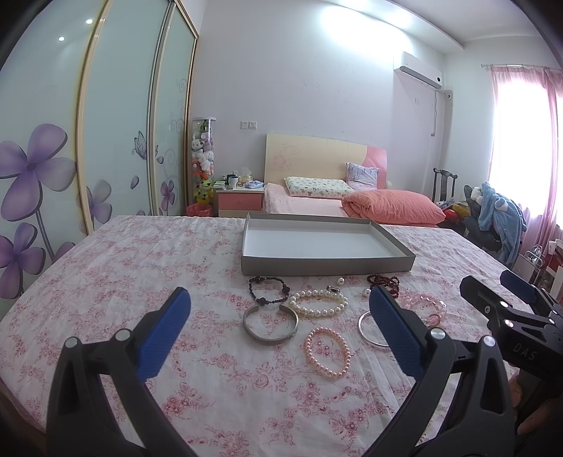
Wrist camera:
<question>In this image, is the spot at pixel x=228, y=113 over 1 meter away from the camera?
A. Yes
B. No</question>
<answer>A</answer>
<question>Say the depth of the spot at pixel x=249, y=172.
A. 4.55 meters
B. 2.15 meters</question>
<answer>B</answer>
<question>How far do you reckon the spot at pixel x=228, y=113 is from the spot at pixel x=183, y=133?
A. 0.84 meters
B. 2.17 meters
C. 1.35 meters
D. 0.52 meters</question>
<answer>D</answer>
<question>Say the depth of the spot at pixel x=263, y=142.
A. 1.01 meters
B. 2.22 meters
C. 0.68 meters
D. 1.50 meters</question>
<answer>B</answer>
